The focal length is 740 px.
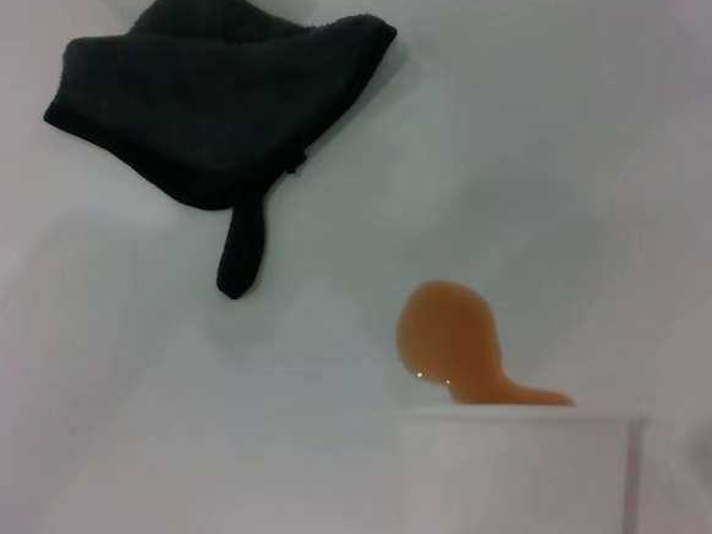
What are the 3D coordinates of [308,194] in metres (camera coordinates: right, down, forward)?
(-0.020, -0.031, 0.315)

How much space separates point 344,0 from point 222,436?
7.88 inches

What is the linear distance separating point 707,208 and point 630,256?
1.34 inches

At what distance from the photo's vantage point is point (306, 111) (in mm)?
317

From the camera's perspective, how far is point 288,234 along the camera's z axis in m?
0.311

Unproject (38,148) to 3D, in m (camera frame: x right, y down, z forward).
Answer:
(-0.148, -0.055, 0.348)

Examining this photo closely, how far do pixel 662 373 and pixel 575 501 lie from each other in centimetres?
5.6

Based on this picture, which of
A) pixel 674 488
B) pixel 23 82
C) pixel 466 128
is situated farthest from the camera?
pixel 23 82

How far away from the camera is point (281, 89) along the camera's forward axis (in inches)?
12.55

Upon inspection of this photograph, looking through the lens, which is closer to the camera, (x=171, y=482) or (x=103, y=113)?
(x=171, y=482)

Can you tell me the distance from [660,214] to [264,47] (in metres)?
0.176

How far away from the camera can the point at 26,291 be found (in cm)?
32.6

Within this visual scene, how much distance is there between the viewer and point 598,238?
0.941ft

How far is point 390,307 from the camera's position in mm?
294

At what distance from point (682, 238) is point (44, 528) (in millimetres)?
269

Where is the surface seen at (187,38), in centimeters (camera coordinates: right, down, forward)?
(-7.6, -10.3, 33.4)

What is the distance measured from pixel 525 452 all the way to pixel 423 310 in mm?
64

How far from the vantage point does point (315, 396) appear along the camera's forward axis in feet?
0.948

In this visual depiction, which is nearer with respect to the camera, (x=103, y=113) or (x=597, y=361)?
(x=597, y=361)

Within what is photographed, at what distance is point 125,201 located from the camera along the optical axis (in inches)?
13.03

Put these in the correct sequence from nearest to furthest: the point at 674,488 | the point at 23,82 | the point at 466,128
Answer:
the point at 674,488
the point at 466,128
the point at 23,82

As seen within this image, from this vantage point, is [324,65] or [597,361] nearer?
[597,361]

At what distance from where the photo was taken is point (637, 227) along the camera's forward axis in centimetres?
28.6
